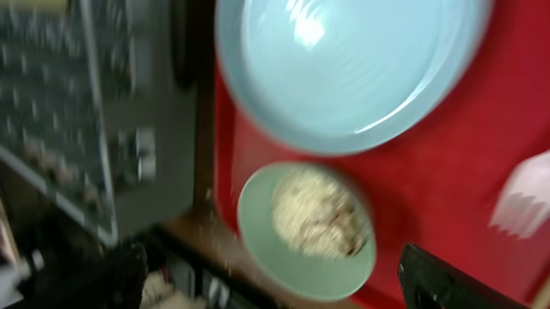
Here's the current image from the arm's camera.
**Estimate the camera's range to the spot at (213, 230). Round it. Tell me briefly.**
Around 36 cm.

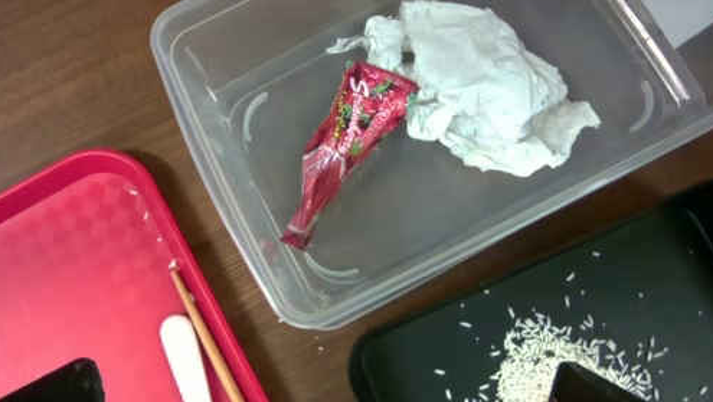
**Estimate the camera's range to the spot at (238, 108). Round it. Tell me briefly.**
Around 34 cm.

